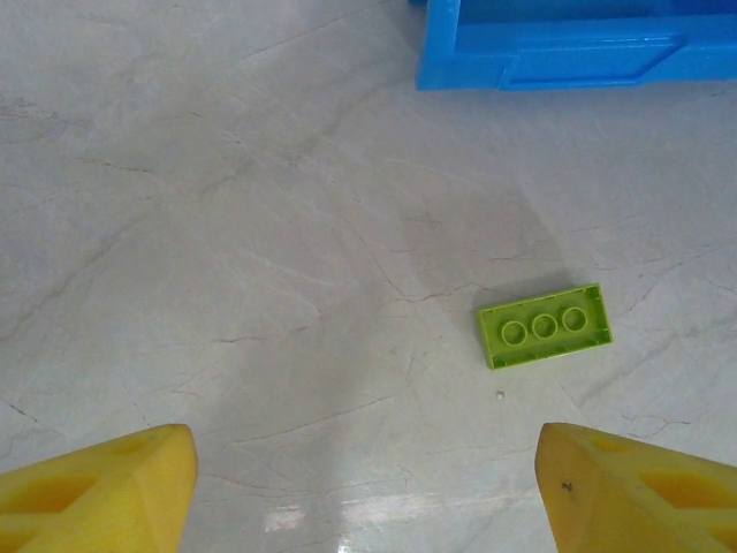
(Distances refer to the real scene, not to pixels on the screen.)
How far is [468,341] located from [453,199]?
0.250 feet

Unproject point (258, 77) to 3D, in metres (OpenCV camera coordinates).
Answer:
(-0.056, -0.109, 0.246)

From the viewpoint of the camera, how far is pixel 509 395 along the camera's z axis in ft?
0.782

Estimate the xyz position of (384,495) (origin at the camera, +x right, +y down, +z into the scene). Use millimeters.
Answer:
(12, 114, 235)

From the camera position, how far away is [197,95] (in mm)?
245

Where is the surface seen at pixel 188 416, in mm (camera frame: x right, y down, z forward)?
(-91, 73, 237)

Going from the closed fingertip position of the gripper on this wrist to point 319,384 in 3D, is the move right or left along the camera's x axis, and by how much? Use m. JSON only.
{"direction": "left", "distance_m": 0.023}

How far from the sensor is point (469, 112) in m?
0.246

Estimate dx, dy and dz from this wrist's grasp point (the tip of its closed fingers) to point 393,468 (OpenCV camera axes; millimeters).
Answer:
(16, 64, 143)

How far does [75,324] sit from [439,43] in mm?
228

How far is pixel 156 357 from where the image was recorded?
9.37 inches

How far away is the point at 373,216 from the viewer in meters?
0.243

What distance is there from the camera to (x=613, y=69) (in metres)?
0.209

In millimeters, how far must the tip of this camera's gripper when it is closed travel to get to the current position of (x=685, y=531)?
54

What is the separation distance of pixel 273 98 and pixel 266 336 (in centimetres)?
12.9

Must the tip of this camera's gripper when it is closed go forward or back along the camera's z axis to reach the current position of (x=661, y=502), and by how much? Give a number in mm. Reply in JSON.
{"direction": "back", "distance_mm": 31}

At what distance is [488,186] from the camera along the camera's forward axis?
244 mm

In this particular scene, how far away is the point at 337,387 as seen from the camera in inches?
9.37

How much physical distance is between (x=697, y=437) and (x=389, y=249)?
0.629ft

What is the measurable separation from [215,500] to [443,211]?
194 mm

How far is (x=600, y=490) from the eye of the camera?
0.070m

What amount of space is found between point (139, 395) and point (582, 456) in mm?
225
